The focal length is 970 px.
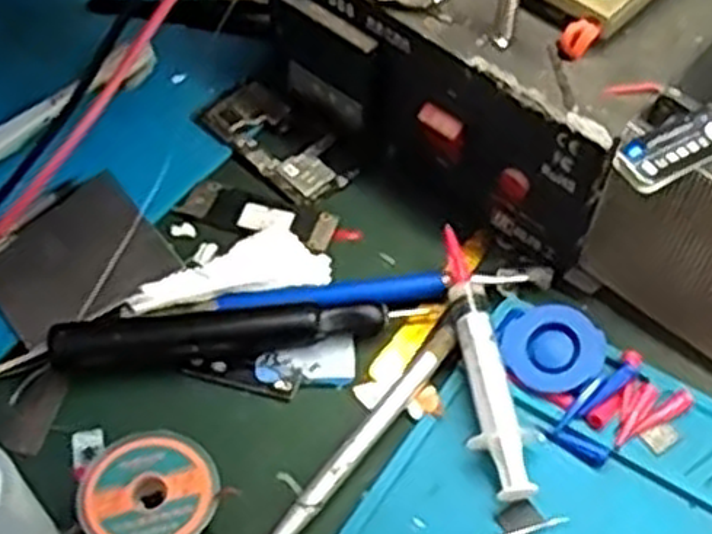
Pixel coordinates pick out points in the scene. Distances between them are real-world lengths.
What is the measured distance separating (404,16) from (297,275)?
11.0cm

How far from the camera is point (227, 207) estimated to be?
1.377ft

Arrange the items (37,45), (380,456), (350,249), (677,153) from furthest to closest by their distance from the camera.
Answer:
1. (37,45)
2. (350,249)
3. (380,456)
4. (677,153)

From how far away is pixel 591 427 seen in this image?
350mm

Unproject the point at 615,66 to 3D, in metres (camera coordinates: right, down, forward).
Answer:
(0.094, -0.073, 0.350)

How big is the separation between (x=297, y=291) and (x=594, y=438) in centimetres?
12.8

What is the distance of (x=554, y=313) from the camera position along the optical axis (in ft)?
1.208

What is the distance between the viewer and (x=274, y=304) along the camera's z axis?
1.248 feet

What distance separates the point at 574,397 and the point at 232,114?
202mm

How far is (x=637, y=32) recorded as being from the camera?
1.175ft

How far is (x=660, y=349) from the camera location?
1.215ft

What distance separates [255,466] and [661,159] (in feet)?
0.582

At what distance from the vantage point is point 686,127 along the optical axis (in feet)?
1.053

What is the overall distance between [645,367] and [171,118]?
23.5 cm

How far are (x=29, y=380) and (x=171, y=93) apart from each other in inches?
5.99

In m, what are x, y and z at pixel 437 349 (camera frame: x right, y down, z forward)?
(0.031, 0.032, 0.369)

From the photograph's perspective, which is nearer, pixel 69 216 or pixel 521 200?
pixel 521 200

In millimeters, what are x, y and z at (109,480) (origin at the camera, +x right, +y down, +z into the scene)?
(-84, 73, 336)

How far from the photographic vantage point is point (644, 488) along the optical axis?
341 millimetres

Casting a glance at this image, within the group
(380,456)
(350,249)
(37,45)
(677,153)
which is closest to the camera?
(677,153)

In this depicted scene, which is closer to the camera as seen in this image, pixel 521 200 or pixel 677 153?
pixel 677 153

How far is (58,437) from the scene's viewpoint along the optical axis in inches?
14.17

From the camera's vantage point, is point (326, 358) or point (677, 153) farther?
point (326, 358)
